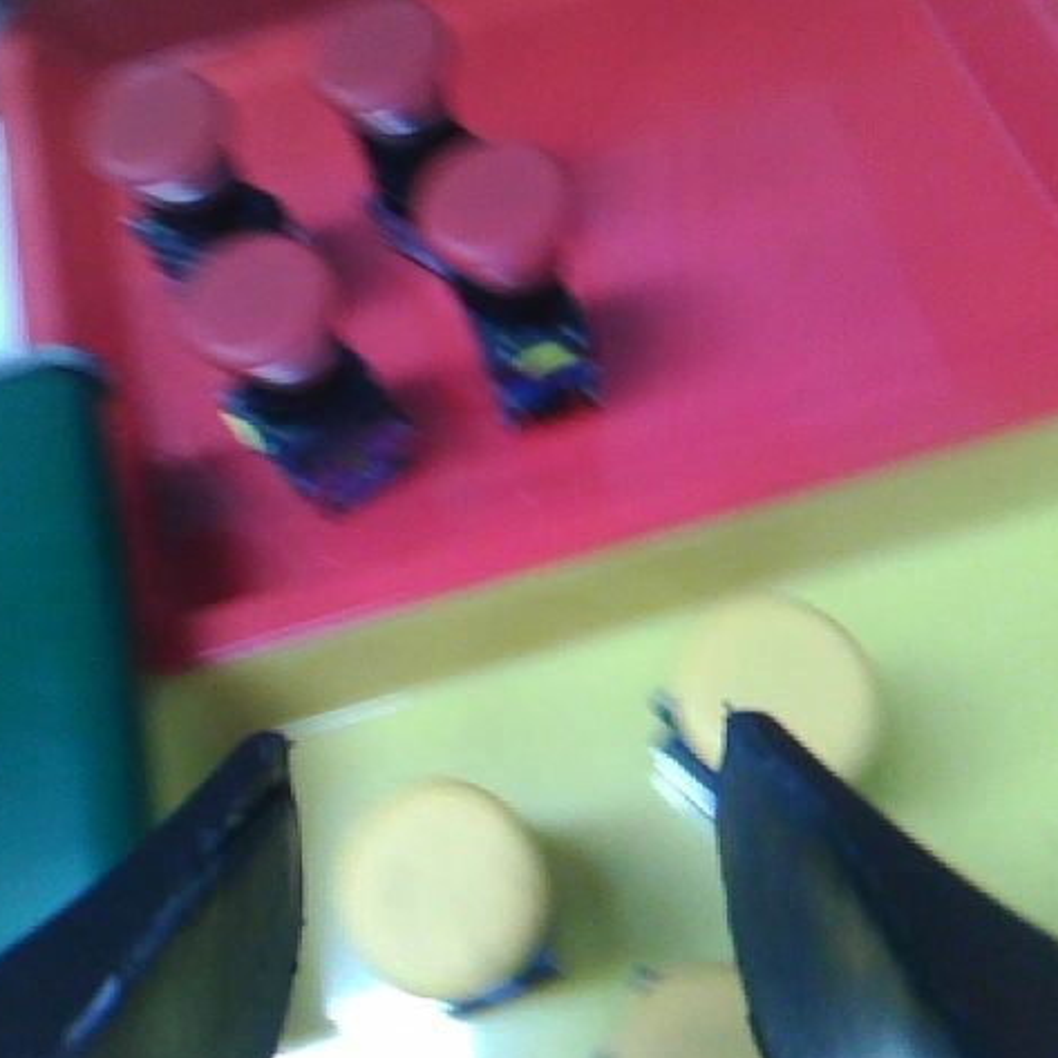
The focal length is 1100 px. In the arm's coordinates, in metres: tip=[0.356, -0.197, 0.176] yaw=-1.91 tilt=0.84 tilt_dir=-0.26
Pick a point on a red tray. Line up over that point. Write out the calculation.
Red tray: at (889, 229)
Going straight down, the gripper lands at: (588, 960)
Gap right in the image ≈ 0.102 m
Gap up in the image ≈ 0.205 m
Image right, in the arm's axes = (cos(yaw), sin(yaw)) = (cos(-1.91), sin(-1.91)) = (-0.333, -0.943)
Image up, in the arm's axes = (-sin(yaw), cos(yaw)) = (0.943, -0.333)
Move = gap right * image right + gap up * image up = 0.102 * (-0.333, -0.943) + 0.205 * (0.943, -0.333) = (0.159, -0.164) m
Goal = tip + move = (0.356, -0.197) + (0.159, -0.164) = (0.515, -0.361) m
Length of the move = sqrt(0.159^2 + (-0.164)^2) = 0.228 m
Lined up already (within 0.02 m)? 0.228 >= 0.02, so no
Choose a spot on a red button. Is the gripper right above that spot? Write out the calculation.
Red button: at (262, 298)
Going straight down, the gripper lands at: (588, 960)
Gap right in the image ≈ -0.066 m
Gap up in the image ≈ 0.138 m
Image right, in the arm's axes = (cos(yaw), sin(yaw)) = (cos(-1.91), sin(-1.91)) = (-0.333, -0.943)
Image up, in the arm's axes = (-sin(yaw), cos(yaw)) = (0.943, -0.333)
Move = gap right * image right + gap up * image up = -0.066 * (-0.333, -0.943) + 0.138 * (0.943, -0.333) = (0.152, 0.016) m
Goal = tip + move = (0.356, -0.197) + (0.152, 0.016) = (0.508, -0.181) m
Length of the move = sqrt(0.152^2 + 0.016^2) = 0.153 m
Lined up (within 0.02 m)? 0.153 >= 0.02, so no
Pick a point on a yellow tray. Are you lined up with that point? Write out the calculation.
Yellow tray: at (1023, 578)
Going straight down, the gripper lands at: (588, 960)
Gap right in the image ≈ 0.118 m
Gap up in the image ≈ 0.092 m
Image right, in the arm's axes = (cos(yaw), sin(yaw)) = (cos(-1.91), sin(-1.91)) = (-0.333, -0.943)
Image up, in the arm's axes = (-sin(yaw), cos(yaw)) = (0.943, -0.333)
Move = gap right * image right + gap up * image up = 0.118 * (-0.333, -0.943) + 0.092 * (0.943, -0.333) = (0.047, -0.142) m
Goal = tip + move = (0.356, -0.197) + (0.047, -0.142) = (0.403, -0.339) m
Length of the move = sqrt(0.047^2 + (-0.142)^2) = 0.150 m
Lined up (within 0.02 m)? 0.150 >= 0.02, so no
